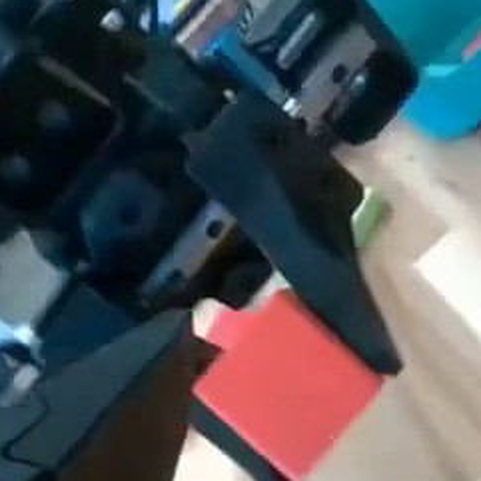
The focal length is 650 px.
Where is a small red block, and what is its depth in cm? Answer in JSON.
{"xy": [286, 386], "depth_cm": 14.0}
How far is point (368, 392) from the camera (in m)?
0.14
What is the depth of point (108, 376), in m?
0.08
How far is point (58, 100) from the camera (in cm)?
17.6
